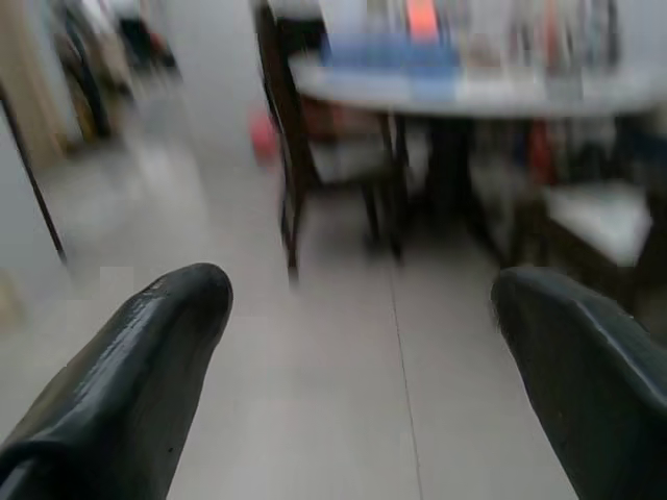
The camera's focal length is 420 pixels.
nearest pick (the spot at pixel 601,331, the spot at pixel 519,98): the spot at pixel 601,331
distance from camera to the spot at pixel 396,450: 913 millimetres
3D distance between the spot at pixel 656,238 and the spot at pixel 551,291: 969 millimetres
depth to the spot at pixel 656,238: 840 millimetres
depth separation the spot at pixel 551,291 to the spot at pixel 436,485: 773 millimetres
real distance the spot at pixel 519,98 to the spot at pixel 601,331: 1000 millimetres
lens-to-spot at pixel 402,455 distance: 905 millimetres
